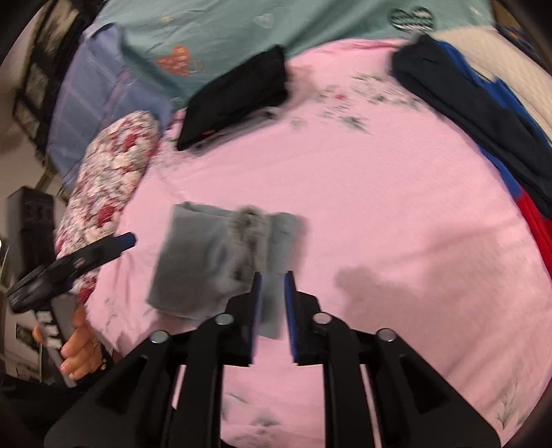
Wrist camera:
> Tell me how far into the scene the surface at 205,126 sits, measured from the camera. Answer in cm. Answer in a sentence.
The picture puts the surface at 205,126 at a depth of 37.6 cm.
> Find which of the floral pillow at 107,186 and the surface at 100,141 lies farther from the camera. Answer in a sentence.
Of the floral pillow at 107,186 and the surface at 100,141, the more distant from the viewpoint is the surface at 100,141.
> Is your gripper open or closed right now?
It's open
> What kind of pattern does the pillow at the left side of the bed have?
It has a busy floral-looking pattern in red, white and dark tones.
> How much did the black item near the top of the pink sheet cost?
Can't tell from the photo
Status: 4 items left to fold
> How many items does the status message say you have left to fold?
The status message says there are 4 items left to fold.
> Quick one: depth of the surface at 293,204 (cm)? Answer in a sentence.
The z-distance from the camera to the surface at 293,204 is 27.3 cm.
